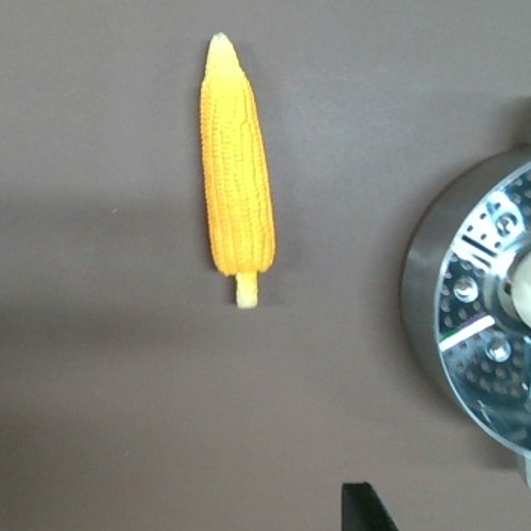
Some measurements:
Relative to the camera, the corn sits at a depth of 436 millimeters.
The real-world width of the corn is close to 49 millimeters.
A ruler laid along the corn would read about 209 millimeters.
